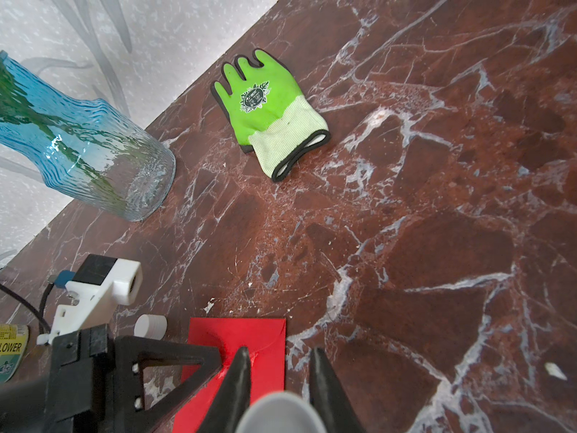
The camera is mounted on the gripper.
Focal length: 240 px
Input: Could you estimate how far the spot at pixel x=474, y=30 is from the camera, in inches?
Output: About 8.8 in.
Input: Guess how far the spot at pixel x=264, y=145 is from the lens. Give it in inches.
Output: 10.7 in or so.
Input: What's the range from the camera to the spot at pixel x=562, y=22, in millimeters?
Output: About 193 mm from the camera.
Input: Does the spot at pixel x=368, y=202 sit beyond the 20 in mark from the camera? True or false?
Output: False.
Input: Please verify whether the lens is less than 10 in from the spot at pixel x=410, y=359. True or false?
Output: True.
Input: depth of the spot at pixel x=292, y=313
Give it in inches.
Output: The camera is 8.0 in from the spot at pixel x=292, y=313.
